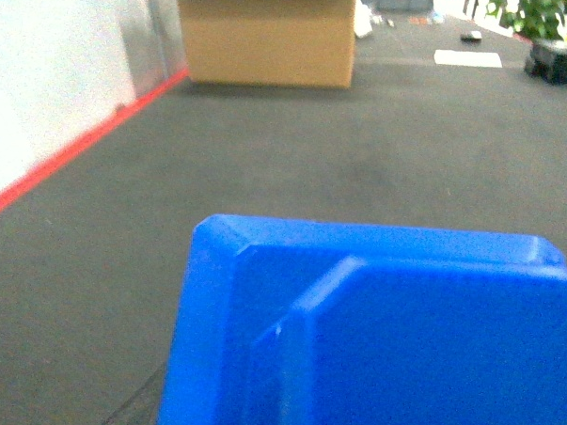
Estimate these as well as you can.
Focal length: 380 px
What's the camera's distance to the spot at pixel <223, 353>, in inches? 3 in
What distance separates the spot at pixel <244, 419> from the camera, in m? 0.07 m
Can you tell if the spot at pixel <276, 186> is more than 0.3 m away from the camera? yep
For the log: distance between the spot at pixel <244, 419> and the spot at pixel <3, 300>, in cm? 45 cm
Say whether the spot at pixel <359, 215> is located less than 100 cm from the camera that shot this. yep
